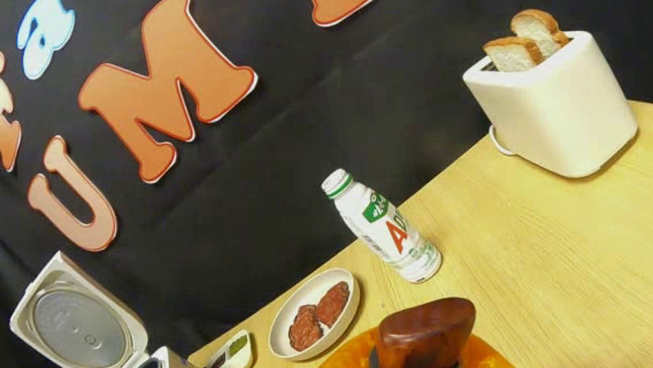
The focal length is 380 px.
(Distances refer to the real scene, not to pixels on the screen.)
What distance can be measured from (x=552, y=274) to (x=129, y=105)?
0.810 m

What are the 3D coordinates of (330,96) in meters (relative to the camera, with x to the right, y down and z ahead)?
(0.004, -0.184, 0.667)

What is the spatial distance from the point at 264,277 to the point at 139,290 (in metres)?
0.411

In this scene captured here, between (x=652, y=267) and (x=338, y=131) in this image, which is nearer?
(x=652, y=267)

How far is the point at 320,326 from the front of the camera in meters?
0.504

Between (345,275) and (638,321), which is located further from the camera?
(345,275)

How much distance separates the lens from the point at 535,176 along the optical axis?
1.322 feet

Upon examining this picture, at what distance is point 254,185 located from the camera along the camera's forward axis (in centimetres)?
74.6

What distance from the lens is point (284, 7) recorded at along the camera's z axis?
61.2cm

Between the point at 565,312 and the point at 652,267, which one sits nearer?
the point at 652,267

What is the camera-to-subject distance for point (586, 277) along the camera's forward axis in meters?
0.238

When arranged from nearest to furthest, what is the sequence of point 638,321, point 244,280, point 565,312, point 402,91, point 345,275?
point 638,321 → point 565,312 → point 345,275 → point 402,91 → point 244,280

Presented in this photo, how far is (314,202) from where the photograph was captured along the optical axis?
74.9cm

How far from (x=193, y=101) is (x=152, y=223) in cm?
35.0

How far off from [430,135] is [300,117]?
0.829 feet

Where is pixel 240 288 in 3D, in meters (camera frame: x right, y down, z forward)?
(-0.220, 0.288, 0.860)

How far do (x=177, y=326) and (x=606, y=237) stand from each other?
1.089 metres

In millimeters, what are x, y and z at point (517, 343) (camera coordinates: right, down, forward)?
(147, 153, 246)

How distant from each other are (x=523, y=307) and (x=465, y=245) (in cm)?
14.9

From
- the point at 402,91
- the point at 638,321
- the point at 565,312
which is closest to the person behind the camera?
the point at 638,321

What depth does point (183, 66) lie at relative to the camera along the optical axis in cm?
65.7

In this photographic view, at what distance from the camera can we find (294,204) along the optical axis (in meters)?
0.754

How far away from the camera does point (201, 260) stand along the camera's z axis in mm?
837
